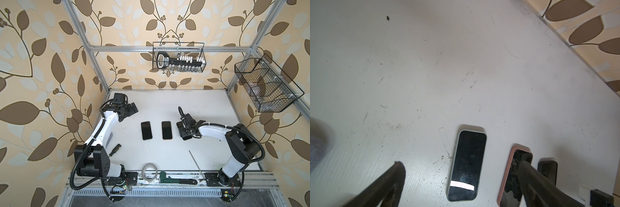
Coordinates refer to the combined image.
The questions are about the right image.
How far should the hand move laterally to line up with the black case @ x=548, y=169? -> 27.2 cm right
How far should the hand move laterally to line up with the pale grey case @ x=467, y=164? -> 1.4 cm right
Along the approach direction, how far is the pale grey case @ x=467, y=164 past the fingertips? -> 11.9 cm
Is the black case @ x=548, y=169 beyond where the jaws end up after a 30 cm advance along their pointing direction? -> no
